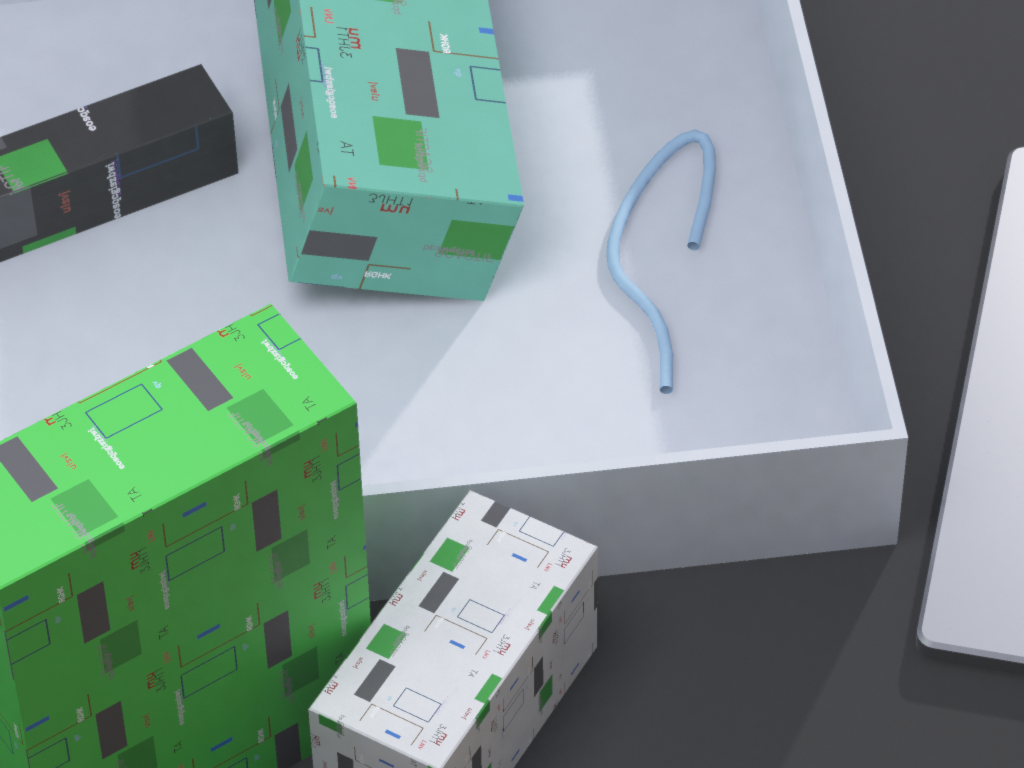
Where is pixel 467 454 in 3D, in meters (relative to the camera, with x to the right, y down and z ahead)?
(-0.020, 0.032, 1.798)

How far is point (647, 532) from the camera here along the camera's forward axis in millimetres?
1737

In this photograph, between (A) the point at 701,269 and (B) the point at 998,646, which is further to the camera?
(A) the point at 701,269

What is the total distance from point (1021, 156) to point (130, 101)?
427 mm

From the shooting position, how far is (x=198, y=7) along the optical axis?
1.985 meters

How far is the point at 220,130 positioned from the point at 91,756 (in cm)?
39.5

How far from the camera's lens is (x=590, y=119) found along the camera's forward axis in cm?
193.3

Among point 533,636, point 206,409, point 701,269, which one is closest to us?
point 206,409

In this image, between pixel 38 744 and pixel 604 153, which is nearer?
pixel 38 744

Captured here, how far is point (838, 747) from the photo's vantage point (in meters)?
1.697

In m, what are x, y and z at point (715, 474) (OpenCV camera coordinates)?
(0.088, 0.039, 1.712)

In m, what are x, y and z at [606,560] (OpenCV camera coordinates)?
(0.042, 0.078, 1.749)

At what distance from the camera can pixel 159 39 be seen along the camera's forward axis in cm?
197.1

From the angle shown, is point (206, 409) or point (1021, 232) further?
point (1021, 232)

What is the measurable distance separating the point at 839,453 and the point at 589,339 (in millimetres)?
175

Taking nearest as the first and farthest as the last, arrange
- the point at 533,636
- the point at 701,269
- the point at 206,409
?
the point at 206,409
the point at 533,636
the point at 701,269

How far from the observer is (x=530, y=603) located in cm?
165.6

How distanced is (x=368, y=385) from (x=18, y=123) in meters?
0.243

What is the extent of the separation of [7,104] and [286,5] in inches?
6.26

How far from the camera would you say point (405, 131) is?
5.972 feet

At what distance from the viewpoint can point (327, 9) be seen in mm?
1860

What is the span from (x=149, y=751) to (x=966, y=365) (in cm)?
44.6

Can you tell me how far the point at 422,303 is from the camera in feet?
6.094
